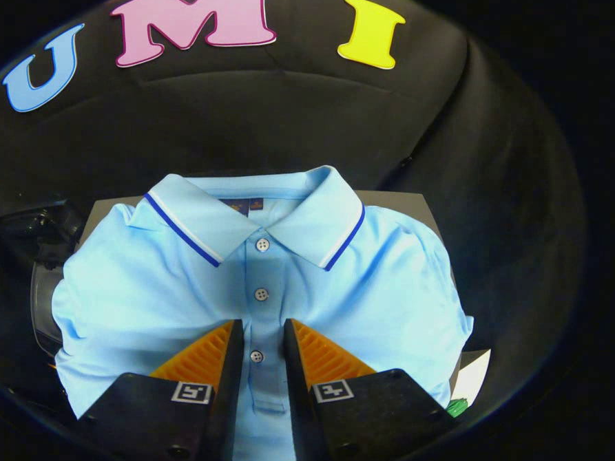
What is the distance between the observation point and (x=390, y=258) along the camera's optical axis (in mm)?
167

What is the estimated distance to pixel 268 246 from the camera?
15.6 centimetres

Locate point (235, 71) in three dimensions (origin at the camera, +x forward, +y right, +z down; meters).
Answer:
(0.355, -0.131, -0.403)

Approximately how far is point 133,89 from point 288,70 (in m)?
0.360

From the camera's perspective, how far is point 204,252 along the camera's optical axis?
14.6cm

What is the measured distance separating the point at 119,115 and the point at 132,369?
0.597 metres

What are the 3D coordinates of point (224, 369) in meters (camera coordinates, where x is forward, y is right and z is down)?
(0.078, -0.034, 0.072)

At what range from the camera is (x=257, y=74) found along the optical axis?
14.84 inches

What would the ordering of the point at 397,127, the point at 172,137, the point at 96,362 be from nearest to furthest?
the point at 96,362 < the point at 172,137 < the point at 397,127

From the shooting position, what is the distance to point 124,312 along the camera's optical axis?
10.8cm

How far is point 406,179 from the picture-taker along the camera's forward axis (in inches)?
29.72

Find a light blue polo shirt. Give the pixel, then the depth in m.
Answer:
(148, 290), 0.123 m

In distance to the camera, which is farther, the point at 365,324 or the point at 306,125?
the point at 306,125

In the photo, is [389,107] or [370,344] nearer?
[370,344]

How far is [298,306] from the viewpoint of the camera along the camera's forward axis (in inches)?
5.51

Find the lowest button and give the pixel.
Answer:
[256, 357]

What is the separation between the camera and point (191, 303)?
5.04 inches

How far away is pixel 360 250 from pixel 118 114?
60.8 centimetres

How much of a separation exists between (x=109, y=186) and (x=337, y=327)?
29.80 inches
